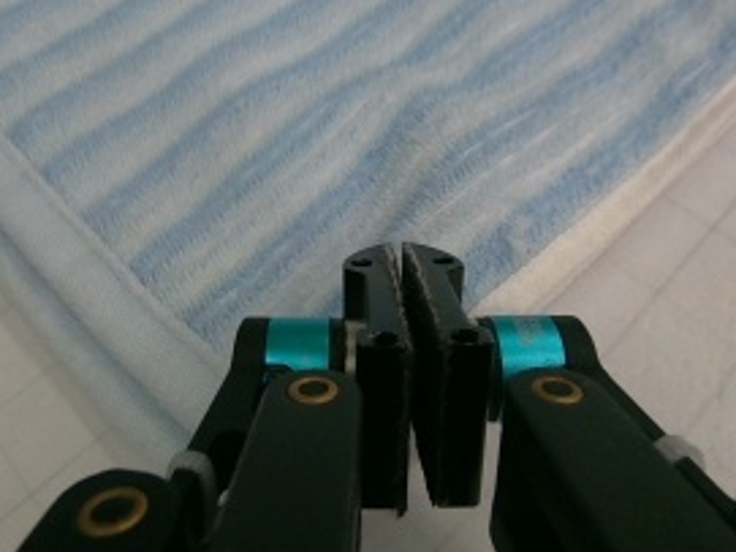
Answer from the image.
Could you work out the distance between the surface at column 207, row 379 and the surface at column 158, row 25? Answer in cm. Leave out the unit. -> 11.4
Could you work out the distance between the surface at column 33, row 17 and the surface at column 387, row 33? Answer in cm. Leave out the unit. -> 10.9
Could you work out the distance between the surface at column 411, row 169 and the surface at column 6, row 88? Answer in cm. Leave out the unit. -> 11.7
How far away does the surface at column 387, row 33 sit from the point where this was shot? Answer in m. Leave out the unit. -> 0.170
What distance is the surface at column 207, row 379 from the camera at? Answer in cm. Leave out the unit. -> 11.7
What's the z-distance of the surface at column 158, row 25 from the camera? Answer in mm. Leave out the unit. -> 172
